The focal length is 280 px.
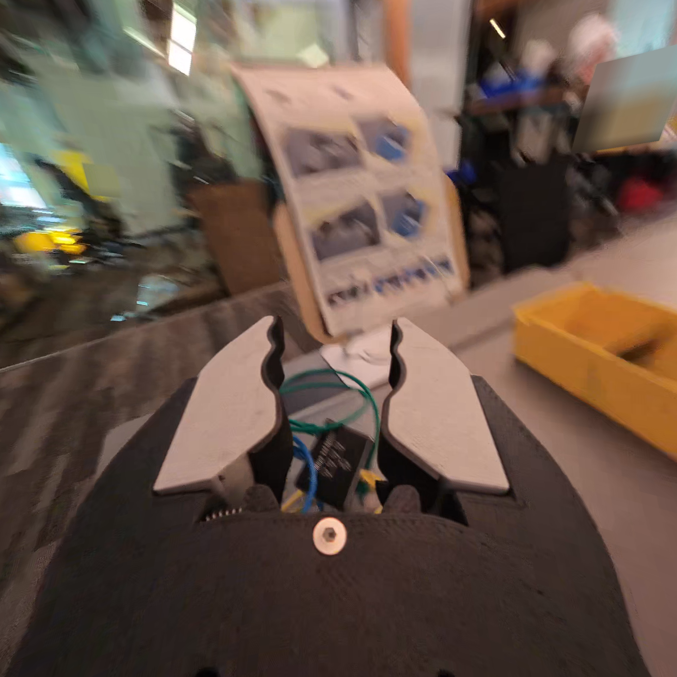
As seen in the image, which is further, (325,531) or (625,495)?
(625,495)

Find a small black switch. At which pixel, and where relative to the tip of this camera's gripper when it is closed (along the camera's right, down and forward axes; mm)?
[335,465], offset (-3, 153, 177)

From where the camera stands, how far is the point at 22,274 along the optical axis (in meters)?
3.136

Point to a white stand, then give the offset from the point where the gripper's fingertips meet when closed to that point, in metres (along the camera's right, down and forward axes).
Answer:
[366, 197], offset (0.045, -0.215, 0.309)

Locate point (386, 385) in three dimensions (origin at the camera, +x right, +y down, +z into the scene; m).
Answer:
(0.094, 0.093, 0.558)

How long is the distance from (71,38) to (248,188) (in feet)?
14.645

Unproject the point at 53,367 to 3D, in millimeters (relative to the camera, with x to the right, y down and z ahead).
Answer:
(-2167, 219, 2162)

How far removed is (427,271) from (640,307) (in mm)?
399

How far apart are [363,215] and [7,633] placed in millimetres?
1594

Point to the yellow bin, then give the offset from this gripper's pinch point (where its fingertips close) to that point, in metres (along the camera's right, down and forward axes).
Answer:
(601, 355), offset (0.388, 0.034, 0.275)

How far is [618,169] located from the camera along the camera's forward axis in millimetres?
3264

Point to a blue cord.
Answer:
[313, 477]

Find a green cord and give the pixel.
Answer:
(375, 409)

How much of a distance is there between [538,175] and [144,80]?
6.264 m

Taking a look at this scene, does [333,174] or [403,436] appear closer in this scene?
[403,436]

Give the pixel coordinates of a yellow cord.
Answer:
[368,478]

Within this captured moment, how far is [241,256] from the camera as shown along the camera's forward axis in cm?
262.9

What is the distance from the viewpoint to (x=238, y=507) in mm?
67

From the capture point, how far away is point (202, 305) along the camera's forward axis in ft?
8.987

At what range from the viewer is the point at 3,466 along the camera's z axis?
1.427 m

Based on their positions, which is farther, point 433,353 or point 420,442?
point 433,353

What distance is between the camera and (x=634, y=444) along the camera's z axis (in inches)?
15.96

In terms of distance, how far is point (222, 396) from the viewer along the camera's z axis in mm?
83
